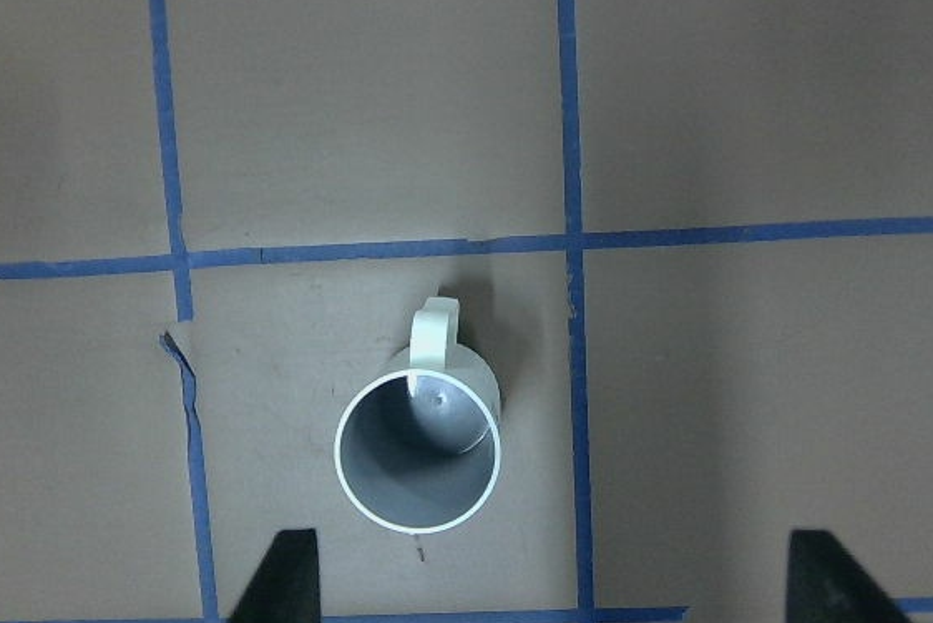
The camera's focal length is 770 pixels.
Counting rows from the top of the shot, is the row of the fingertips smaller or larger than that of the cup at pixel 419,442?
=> larger
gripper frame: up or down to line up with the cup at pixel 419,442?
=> down
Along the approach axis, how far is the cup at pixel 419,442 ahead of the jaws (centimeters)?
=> 30.4
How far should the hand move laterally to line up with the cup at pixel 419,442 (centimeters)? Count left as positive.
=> 5.7
